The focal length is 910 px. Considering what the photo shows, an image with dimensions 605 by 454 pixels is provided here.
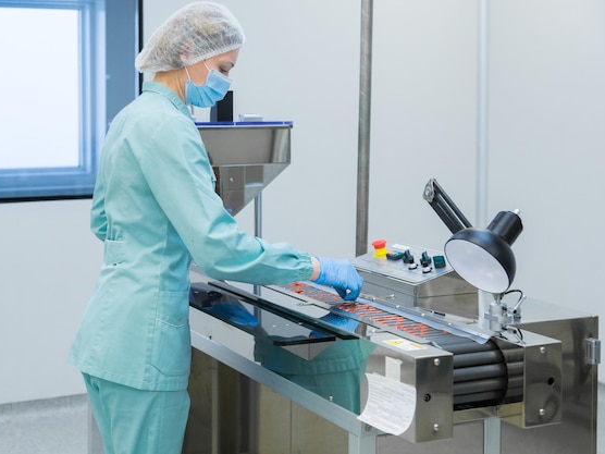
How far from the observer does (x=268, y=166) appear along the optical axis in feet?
7.53

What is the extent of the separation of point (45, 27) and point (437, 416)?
261 cm

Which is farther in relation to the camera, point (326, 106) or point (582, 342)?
point (326, 106)

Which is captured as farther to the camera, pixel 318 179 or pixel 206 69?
pixel 318 179

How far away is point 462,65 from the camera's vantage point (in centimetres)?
425

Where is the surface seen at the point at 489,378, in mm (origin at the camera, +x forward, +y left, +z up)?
(1519, -310, -251)

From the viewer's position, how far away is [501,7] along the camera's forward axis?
13.6ft

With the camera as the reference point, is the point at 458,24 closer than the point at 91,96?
No

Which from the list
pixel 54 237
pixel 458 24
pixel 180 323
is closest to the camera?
pixel 180 323

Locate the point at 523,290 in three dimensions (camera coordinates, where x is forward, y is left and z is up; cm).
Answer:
(414, -100, -29)

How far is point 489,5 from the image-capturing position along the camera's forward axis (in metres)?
4.19

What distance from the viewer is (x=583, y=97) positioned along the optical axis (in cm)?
376

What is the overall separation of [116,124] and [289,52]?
2186 millimetres

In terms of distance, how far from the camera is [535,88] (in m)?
3.98

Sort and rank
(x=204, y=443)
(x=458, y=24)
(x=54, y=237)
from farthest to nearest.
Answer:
(x=458, y=24)
(x=54, y=237)
(x=204, y=443)

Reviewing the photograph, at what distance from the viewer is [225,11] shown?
6.10 ft

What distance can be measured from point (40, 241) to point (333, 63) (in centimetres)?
144

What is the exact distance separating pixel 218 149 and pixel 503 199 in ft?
7.49

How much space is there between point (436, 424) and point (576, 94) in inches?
107

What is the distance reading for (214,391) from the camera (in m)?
2.46

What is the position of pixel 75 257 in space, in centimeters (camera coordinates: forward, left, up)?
(356, 89, -12)

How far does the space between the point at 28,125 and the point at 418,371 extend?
2525 millimetres

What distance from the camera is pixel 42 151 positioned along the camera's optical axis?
3523mm
